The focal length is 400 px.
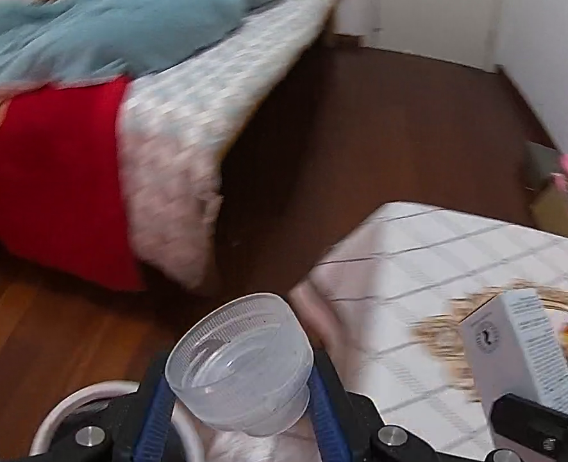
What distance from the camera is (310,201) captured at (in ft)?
3.900

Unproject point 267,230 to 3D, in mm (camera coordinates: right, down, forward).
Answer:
(-45, -3, 1098)

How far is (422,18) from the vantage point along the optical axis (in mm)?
2118

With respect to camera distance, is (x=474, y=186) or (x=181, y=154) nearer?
(x=181, y=154)

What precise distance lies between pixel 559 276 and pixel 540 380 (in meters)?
0.386

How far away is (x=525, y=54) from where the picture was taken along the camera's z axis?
5.709 feet

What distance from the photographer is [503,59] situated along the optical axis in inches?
82.19

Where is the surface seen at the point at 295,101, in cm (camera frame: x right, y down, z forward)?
(6.1, -57.2, 168.0)

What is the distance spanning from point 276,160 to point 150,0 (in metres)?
0.713

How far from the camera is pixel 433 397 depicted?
326 millimetres

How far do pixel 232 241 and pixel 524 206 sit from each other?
1036 mm

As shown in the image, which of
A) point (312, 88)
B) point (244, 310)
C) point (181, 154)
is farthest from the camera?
point (312, 88)

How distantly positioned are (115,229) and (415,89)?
169.7cm

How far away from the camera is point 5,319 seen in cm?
83.9

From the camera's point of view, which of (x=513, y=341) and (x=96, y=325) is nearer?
(x=513, y=341)

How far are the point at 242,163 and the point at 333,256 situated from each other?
83.6 cm

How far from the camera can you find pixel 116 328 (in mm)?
850

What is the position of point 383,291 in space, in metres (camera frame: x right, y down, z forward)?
(0.109, 0.064, 0.416)

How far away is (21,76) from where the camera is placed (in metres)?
0.659

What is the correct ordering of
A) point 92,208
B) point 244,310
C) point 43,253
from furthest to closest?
1. point 43,253
2. point 92,208
3. point 244,310

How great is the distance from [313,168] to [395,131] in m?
0.460

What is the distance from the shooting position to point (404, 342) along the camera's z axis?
14.53 inches

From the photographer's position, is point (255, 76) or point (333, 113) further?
point (333, 113)
